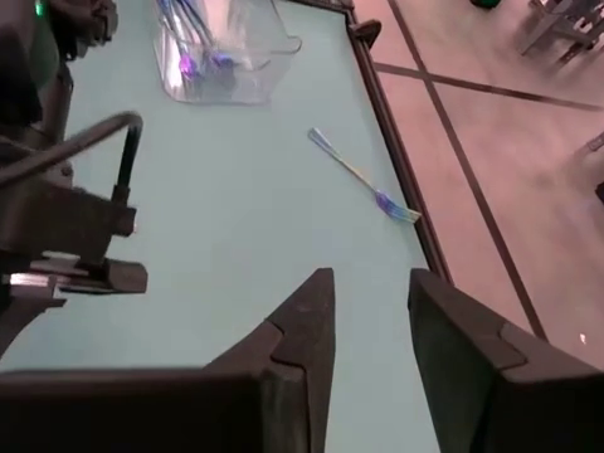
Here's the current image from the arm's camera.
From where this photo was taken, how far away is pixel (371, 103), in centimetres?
Its depth is about 69.3 cm.

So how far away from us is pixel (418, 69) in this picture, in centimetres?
Close to 235.1 cm.

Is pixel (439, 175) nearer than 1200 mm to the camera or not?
no

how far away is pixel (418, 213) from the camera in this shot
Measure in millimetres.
About 595 mm from the camera.

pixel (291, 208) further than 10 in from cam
yes

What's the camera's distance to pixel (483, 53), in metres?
I'd estimate 2.738 m.

